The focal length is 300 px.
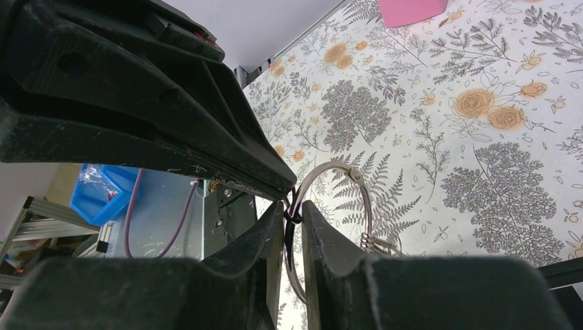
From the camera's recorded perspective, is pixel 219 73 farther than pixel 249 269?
Yes

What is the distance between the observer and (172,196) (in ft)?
2.218

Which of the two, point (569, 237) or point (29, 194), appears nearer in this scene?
point (569, 237)

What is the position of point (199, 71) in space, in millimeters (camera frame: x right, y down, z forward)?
(-47, -48, 146)

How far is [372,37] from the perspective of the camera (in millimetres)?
502

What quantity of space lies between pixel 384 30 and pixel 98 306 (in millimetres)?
548

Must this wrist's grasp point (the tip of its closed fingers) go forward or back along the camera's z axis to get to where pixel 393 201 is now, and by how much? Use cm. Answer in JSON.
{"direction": "forward", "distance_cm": 19.8}

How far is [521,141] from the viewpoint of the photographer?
0.292 meters

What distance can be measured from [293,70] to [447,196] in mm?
409

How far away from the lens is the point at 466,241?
283 mm

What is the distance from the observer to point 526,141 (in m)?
0.289

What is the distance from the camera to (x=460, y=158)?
321 millimetres

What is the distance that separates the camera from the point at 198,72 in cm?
14.7

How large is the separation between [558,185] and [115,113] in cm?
33.7

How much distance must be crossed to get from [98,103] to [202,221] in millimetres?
489

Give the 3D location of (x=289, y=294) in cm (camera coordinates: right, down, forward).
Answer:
(-0.6, 16.0, 37.6)

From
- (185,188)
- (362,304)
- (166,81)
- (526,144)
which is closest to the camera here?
(362,304)

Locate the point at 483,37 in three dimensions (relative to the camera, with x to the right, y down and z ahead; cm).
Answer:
(23.9, -16.5, 37.1)

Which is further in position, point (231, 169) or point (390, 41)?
point (390, 41)

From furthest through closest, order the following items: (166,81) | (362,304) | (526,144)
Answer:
(526,144) → (166,81) → (362,304)

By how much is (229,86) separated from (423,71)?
33.0cm

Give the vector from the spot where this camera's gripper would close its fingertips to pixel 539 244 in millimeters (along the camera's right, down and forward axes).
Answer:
(209, 46, 100)

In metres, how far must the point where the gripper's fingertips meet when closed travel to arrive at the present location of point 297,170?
0.320

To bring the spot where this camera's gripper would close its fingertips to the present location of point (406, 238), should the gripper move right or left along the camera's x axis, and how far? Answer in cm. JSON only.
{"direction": "right", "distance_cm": 12.2}

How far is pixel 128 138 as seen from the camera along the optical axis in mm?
115

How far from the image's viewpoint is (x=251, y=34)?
0.724m

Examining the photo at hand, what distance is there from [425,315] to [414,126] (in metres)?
0.378
